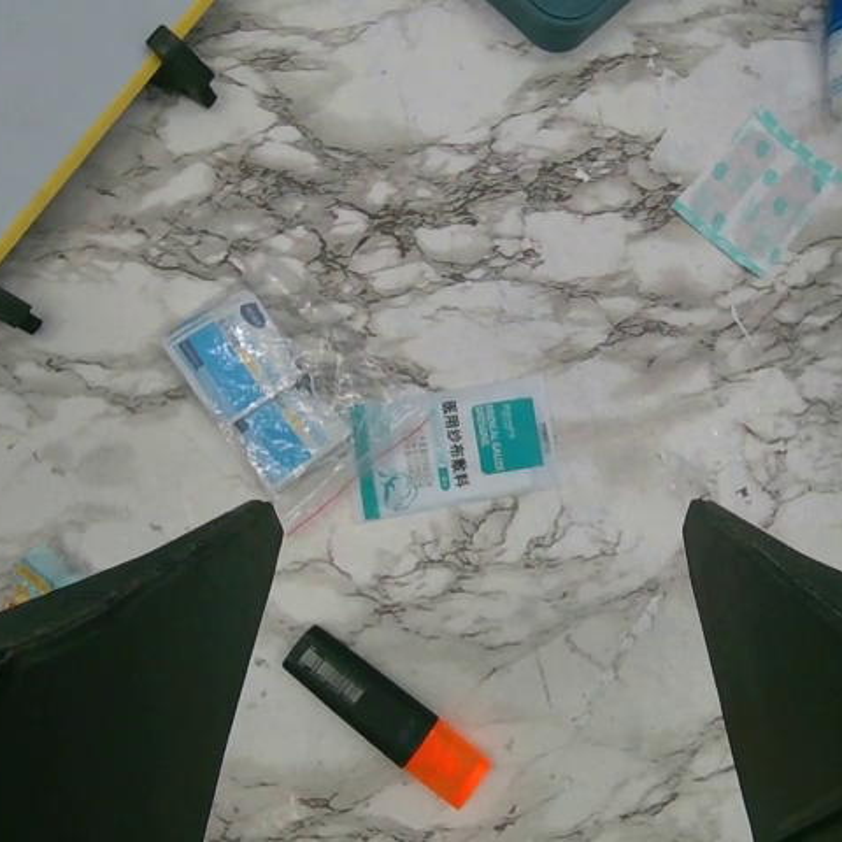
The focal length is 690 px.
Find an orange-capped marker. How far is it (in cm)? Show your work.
Pixel: (399, 727)
Endpoints: (295, 647), (478, 786)
Apparent span = √((478 − 295)² + (786 − 647)²) = 230 px
Physical span ≈ 10.5 cm
Depth = focal length × physical span ÷ apparent span = 690 × 10.5 ÷ 230 = 31.5 cm
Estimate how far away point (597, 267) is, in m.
0.38
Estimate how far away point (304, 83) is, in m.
0.38
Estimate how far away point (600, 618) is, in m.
0.34
